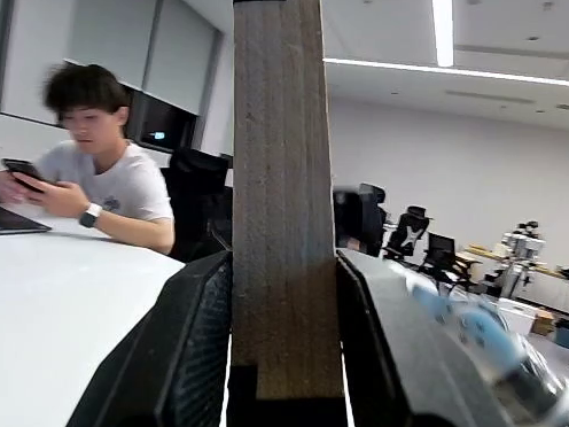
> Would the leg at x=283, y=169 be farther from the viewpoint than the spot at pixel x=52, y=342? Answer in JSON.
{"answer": false}
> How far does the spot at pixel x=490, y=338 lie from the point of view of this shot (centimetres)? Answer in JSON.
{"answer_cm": 25.9}
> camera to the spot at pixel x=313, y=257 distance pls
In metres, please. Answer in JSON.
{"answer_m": 0.093}
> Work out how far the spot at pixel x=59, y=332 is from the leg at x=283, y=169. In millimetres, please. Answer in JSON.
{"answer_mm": 536}
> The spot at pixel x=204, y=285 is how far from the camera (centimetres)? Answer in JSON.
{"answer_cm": 7.4}
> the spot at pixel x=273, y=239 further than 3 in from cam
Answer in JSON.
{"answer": true}
